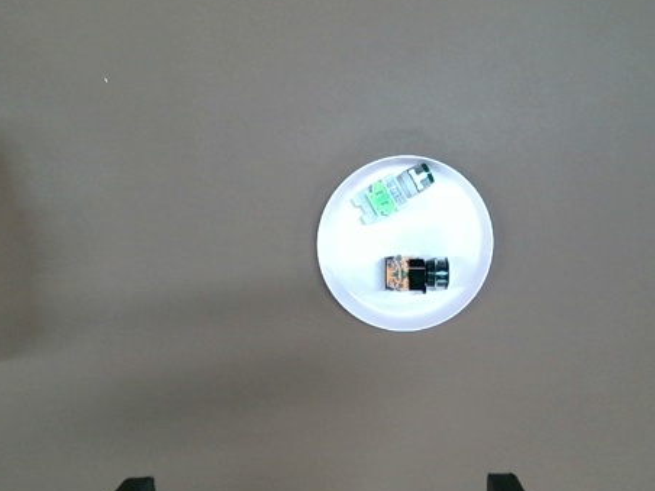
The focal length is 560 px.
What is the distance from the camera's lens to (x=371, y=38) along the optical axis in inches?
22.93

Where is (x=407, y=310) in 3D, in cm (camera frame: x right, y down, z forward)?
(8.8, 7.1, 60.1)

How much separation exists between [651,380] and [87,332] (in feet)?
2.069

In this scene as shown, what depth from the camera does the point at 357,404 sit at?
24.35 inches

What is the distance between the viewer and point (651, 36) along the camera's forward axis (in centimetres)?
56.9

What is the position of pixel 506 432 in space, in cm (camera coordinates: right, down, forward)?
(20.3, 21.2, 61.4)

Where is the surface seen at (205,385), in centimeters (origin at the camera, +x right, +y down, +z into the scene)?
(-13.6, 15.7, 62.4)

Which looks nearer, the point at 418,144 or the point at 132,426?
the point at 418,144

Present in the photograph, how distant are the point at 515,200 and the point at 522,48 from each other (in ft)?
0.508

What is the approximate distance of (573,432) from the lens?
61.0 centimetres

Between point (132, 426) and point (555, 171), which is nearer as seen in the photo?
point (555, 171)

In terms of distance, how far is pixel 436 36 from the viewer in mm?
579

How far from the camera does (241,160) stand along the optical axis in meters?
0.600

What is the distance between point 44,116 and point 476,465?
603 millimetres

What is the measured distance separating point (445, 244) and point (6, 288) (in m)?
0.478

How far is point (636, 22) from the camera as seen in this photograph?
0.569 m

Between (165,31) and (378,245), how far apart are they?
0.309 m

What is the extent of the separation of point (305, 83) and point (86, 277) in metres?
0.313

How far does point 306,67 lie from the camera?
58.8 cm

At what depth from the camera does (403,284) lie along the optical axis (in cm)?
57.5
